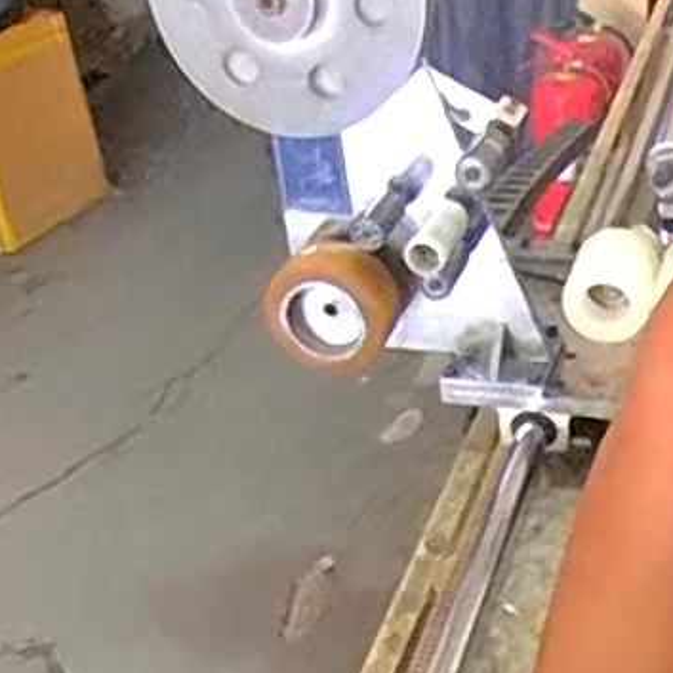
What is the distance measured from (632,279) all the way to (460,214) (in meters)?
0.161

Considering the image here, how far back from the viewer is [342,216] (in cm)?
104.4

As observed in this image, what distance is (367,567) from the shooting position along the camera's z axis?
1950mm

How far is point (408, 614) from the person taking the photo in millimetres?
917

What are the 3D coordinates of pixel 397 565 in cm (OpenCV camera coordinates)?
(10.6, 39.4, 192.9)

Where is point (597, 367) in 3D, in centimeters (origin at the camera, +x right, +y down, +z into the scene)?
(24.5, 2.9, 103.9)

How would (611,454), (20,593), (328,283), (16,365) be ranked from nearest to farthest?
(611,454) → (328,283) → (20,593) → (16,365)

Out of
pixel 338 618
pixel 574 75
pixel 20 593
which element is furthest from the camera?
pixel 574 75

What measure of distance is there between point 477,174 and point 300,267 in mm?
204

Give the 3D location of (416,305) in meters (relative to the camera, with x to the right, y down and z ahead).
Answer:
(0.074, -0.028, 1.038)

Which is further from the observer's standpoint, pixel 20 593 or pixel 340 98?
pixel 20 593

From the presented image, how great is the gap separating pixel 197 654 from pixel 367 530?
0.371 meters

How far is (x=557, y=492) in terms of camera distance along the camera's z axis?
101.4 cm

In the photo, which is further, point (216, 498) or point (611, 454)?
point (216, 498)

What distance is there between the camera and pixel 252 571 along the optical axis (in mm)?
2098

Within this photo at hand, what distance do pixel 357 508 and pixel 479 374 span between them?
3.992ft

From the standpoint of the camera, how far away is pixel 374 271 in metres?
1.017

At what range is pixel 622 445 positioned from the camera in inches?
18.80

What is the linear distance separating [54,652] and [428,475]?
739 mm

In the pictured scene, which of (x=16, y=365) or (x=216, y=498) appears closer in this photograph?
(x=216, y=498)

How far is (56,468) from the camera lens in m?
2.347

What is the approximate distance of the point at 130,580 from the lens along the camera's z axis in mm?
2075

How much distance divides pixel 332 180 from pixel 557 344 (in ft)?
0.846
